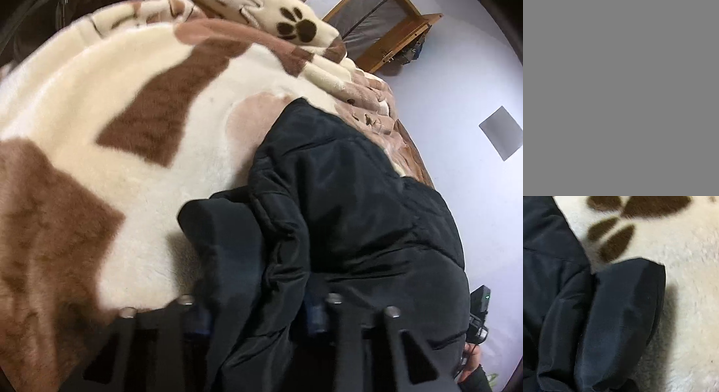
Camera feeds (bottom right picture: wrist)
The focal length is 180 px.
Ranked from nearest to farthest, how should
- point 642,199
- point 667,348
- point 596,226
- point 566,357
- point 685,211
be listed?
point 566,357 → point 667,348 → point 685,211 → point 642,199 → point 596,226

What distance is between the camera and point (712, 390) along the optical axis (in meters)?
0.089

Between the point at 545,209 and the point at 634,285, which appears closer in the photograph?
the point at 634,285

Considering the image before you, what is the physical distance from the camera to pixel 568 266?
108 mm

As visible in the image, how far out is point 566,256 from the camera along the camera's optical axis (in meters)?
0.112

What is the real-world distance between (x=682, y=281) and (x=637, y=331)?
0.169 ft

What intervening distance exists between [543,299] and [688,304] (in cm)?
9.2

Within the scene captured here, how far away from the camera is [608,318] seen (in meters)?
0.093

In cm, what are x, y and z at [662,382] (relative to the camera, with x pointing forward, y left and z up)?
(10.4, -3.0, -5.5)

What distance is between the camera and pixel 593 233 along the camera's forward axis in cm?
18.1

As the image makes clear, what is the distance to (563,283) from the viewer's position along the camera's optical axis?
4.11 inches

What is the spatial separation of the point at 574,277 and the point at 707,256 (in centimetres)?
9.1

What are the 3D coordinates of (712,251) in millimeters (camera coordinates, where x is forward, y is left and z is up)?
(111, -66, 31)

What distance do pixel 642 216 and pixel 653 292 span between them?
8.8 cm

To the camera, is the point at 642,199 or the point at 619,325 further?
the point at 642,199

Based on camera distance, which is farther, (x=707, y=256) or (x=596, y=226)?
(x=596, y=226)

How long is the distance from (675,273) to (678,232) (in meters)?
0.035

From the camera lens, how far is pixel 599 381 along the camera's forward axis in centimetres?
7.9

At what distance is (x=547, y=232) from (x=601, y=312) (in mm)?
74

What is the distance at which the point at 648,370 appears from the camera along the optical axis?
0.360 ft

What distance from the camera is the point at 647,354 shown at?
113mm

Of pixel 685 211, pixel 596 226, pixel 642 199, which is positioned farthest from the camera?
pixel 596 226

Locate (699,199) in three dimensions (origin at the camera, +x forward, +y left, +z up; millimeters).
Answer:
(127, -71, 80)
